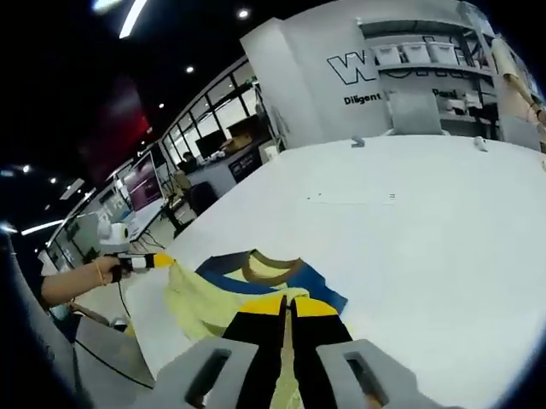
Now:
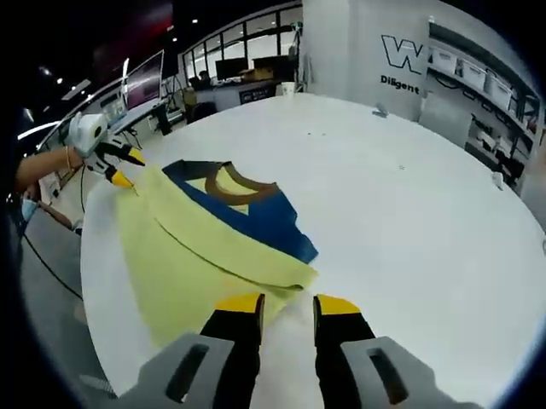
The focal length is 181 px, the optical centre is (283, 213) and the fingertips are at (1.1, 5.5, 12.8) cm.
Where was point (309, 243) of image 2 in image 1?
[338, 296]
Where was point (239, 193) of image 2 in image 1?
[274, 275]
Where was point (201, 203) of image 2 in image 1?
[246, 291]
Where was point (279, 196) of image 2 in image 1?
[306, 268]
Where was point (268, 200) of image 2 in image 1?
[299, 274]
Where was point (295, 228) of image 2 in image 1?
[327, 289]
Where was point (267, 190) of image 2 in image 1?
[296, 266]
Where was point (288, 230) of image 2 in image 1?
[322, 292]
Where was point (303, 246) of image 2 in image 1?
[335, 300]
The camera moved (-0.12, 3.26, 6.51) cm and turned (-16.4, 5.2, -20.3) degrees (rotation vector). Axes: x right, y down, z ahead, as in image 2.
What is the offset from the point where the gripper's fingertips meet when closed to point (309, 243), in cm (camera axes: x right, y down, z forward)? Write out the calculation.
Match in image 1: (338, 296)
Lens distortion: too large to triangulate
Depth ~ 19.0 cm
Right of the camera = (x - centre x) * depth / focal length = (309 - 283) * 19.0 / 181 = 2.7 cm
Down from the camera = (y - centre y) * depth / focal length = (243 - 213) * 19.0 / 181 = 3.1 cm
From the fingertips = (right, down, depth) - fingertips = (2.7, 3.1, 19.0) - (1.1, 5.5, 12.8) = (1.6, -2.4, 6.2) cm
If I closed now, would that point be between the fingertips? no
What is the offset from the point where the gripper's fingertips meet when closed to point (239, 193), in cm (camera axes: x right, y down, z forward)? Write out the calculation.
Match in image 1: (274, 275)
Lens distortion: too large to triangulate
Depth ~ 25.6 cm
Right of the camera ~ -6.5 cm
Down from the camera ~ -2.8 cm
From the fingertips = (right, down, depth) - fingertips = (-6.5, -2.8, 25.6) - (1.1, 5.5, 12.8) = (-7.6, -8.3, 12.8) cm
If I closed now, would that point be between the fingertips? no
